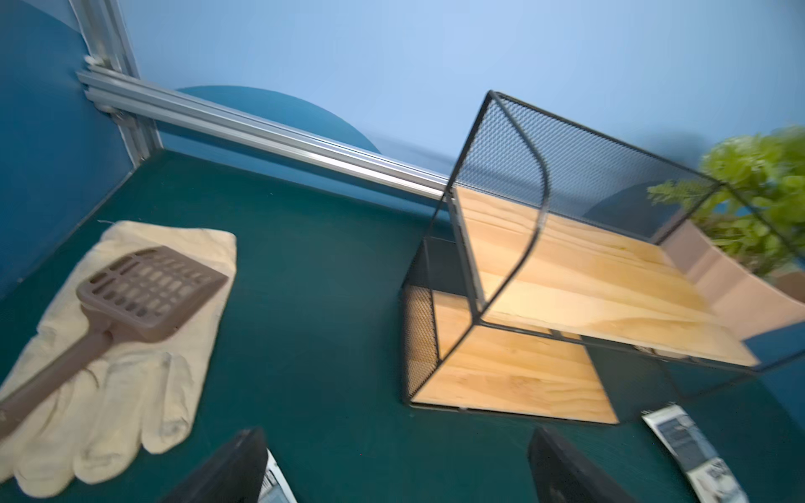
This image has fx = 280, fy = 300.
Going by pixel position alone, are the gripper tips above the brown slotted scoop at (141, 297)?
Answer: no
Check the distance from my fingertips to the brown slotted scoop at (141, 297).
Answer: 29.2 cm
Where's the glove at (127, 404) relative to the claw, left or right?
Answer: left
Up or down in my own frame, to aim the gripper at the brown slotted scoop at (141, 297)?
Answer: down
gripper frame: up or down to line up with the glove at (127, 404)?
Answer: down
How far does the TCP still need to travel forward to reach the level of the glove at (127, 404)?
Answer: 9.3 cm
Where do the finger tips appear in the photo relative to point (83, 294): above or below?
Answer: below
